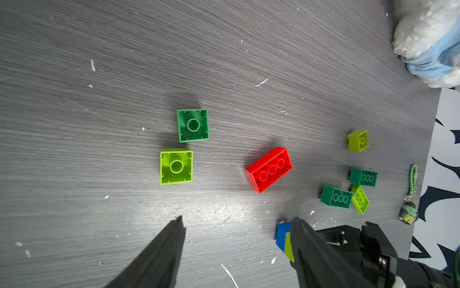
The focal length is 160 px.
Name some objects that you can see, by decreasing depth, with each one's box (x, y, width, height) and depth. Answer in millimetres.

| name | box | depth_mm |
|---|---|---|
| green beaded keychain | [399, 164, 20, 61] | 449 |
| lime green toy block | [351, 186, 18, 28] | 349 |
| dark green toy block | [348, 167, 30, 20] | 322 |
| lime green toy block | [347, 130, 22, 22] | 305 |
| dark green toy block | [320, 185, 33, 24] | 285 |
| blue toy block | [276, 222, 15, 30] | 247 |
| red toy block | [246, 147, 47, 47] | 222 |
| lime green toy block | [177, 109, 32, 34] | 178 |
| lime green toy block | [160, 148, 33, 37] | 172 |

